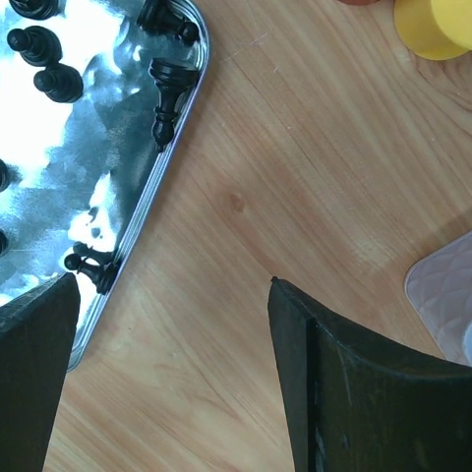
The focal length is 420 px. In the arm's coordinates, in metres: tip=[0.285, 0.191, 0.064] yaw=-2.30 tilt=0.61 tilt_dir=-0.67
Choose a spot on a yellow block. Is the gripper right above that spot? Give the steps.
Yellow block: at (445, 29)
Where the gripper would land: (181, 243)
Gap right in the image ~ 0.091 m
Gap up in the image ~ 0.084 m
Image right, in the arm's axes = (cos(yaw), sin(yaw)) = (cos(-2.30), sin(-2.30)) = (-0.666, -0.746)
Image up, in the arm's axes = (-sin(yaw), cos(yaw)) = (0.746, -0.666)
Move = gap right * image right + gap up * image up = 0.091 * (-0.666, -0.746) + 0.084 * (0.746, -0.666) = (0.002, -0.124) m
New position = tip + move = (0.285, 0.191) + (0.002, -0.124) = (0.287, 0.067) m
Distance to move = sqrt(0.002**2 + (-0.124)**2) = 0.124 m
Lined up (within 0.02 m)? 0.124 >= 0.02, so no
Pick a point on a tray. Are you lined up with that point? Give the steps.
Tray: at (78, 151)
Where the gripper would land: (181, 243)
Gap right in the image ~ -0.045 m
Gap up in the image ~ 0.043 m
Image right, in the arm's axes = (cos(yaw), sin(yaw)) = (cos(-2.30), sin(-2.30)) = (-0.666, -0.746)
Image up, in the arm's axes = (-sin(yaw), cos(yaw)) = (0.746, -0.666)
Move = gap right * image right + gap up * image up = -0.045 * (-0.666, -0.746) + 0.043 * (0.746, -0.666) = (0.062, 0.005) m
New position = tip + move = (0.285, 0.191) + (0.062, 0.005) = (0.347, 0.196) m
Distance to move = sqrt(0.062**2 + 0.005**2) = 0.062 m
Lined up (within 0.02 m)? 0.062 >= 0.02, so no
